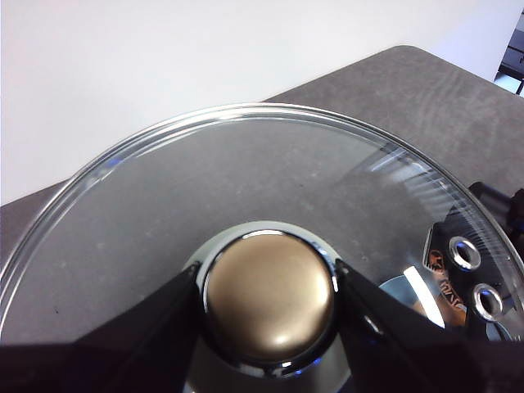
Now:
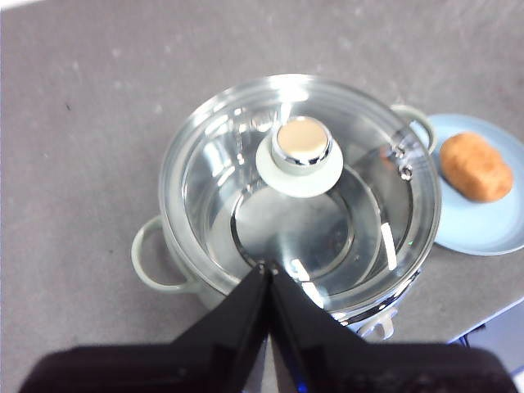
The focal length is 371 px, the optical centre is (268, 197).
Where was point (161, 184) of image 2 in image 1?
out of view
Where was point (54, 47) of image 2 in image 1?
hidden
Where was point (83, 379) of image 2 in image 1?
on the gripper
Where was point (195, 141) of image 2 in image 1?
hidden
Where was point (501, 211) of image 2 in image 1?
hidden
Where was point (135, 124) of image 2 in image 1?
hidden
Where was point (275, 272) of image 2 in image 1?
on the gripper
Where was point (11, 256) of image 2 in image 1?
out of view
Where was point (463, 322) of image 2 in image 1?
out of view
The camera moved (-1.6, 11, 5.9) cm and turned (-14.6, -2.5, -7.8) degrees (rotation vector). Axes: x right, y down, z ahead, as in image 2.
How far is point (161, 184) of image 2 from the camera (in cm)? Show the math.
In image 1: out of view, so can't triangulate
Estimated depth ≈ 32.7 cm
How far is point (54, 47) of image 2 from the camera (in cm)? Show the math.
In image 1: hidden, so can't triangulate
Estimated depth ≈ 60.6 cm
